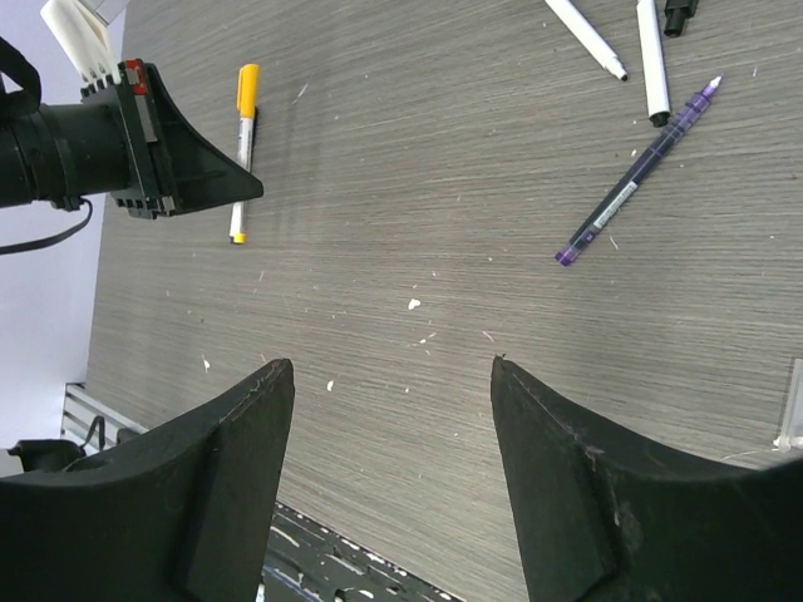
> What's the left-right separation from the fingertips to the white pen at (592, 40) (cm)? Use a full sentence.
Laterally, the white pen at (592, 40) lies away from the gripper tips by 11.7 cm to the right.
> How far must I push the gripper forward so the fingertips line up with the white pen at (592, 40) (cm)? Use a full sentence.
Ignoring sideways offset, the white pen at (592, 40) is ahead of the fingertips along the approach axis by 22.0 cm.
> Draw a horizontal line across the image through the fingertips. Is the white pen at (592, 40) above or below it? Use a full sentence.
In the image, the white pen at (592, 40) is above the fingertips.
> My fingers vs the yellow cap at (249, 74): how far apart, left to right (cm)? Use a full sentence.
The lateral shift required before the jaws line up with the yellow cap at (249, 74) is 13.9 cm to the left.
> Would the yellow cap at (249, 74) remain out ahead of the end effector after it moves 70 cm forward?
No
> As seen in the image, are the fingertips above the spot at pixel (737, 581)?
Yes.
